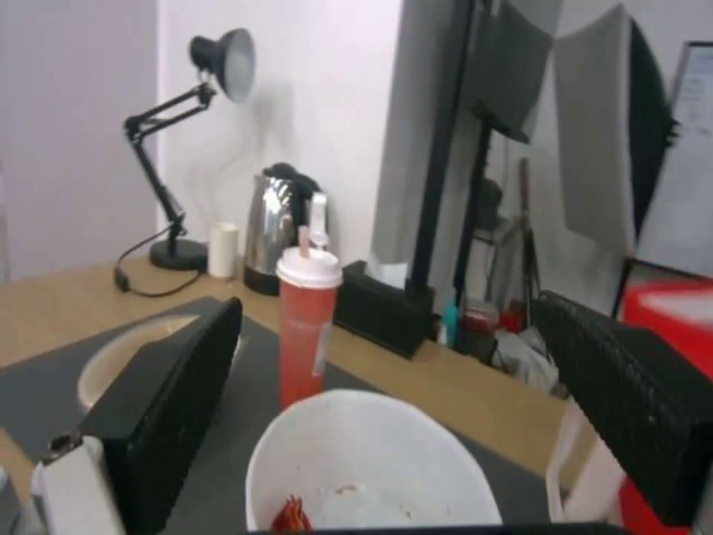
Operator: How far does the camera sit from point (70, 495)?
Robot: 6.1 cm
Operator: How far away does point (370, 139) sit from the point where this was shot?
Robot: 84.6 cm
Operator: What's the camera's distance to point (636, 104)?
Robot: 130.1 cm
